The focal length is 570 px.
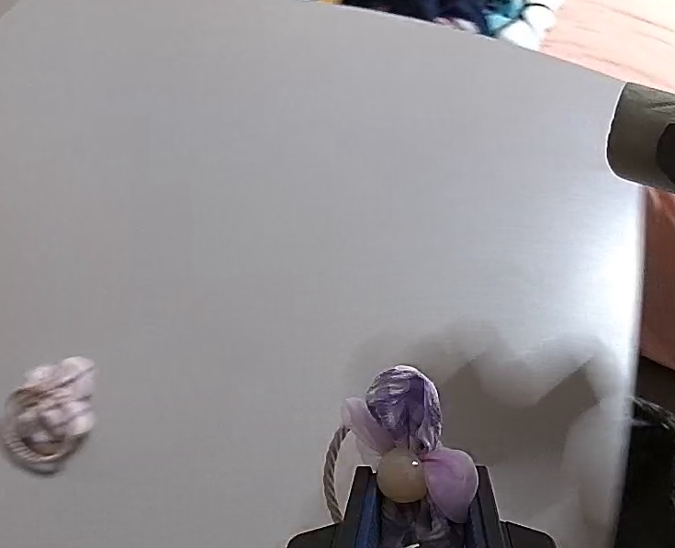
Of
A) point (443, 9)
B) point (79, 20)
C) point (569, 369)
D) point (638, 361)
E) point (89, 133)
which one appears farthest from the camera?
point (638, 361)

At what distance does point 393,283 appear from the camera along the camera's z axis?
0.775ft

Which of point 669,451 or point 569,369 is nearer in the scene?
point 569,369

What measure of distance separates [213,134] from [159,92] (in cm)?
5.8

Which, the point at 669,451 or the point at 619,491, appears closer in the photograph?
the point at 619,491

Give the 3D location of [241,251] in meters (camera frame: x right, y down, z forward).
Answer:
(-0.042, -0.011, 0.247)

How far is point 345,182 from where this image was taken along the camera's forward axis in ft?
0.879

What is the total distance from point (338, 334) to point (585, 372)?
0.334 ft

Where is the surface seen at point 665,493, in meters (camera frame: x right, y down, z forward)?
(0.476, 0.312, 0.682)

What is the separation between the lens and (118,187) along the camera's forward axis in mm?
271

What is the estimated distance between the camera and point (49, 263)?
0.247 m

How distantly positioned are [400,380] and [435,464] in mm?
19

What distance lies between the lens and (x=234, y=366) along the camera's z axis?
0.710 feet

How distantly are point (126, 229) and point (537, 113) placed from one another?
0.225 metres

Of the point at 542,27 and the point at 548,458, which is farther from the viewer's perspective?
the point at 542,27

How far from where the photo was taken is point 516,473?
191 millimetres

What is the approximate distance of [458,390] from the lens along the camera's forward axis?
209mm

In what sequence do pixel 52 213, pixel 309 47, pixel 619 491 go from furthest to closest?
pixel 309 47, pixel 52 213, pixel 619 491

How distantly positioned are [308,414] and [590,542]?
116 mm

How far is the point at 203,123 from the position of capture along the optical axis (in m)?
0.294

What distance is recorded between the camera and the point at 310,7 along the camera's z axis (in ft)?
1.183

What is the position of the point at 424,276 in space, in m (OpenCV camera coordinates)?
(0.037, 0.001, 0.238)
